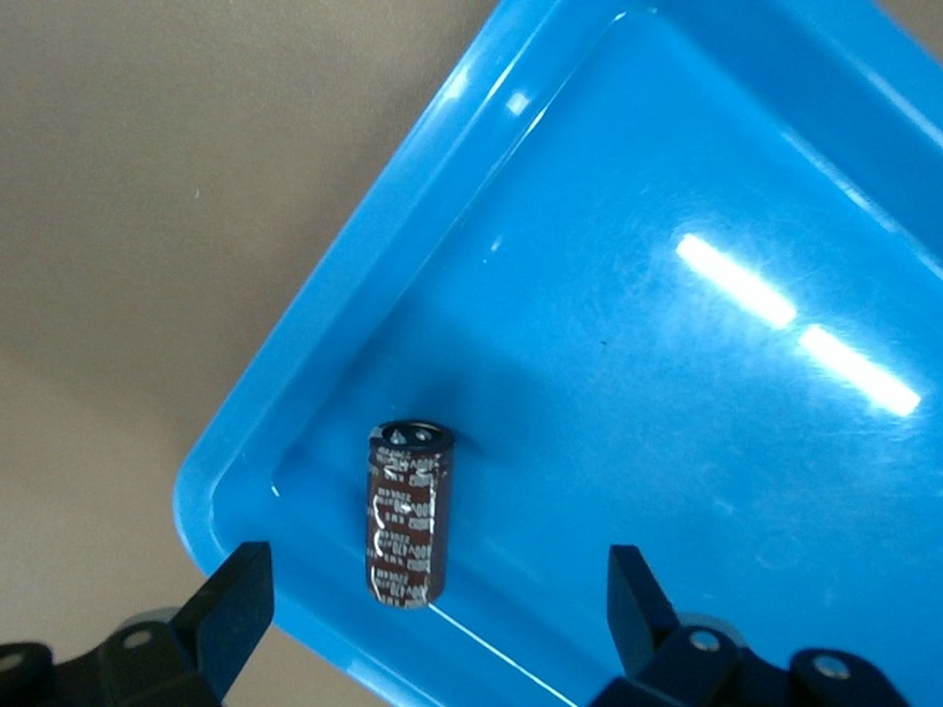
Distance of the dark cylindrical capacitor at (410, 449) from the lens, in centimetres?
18.7

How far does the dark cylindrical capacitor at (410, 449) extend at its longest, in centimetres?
6.5

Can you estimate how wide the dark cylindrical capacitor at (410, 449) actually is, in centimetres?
2.7

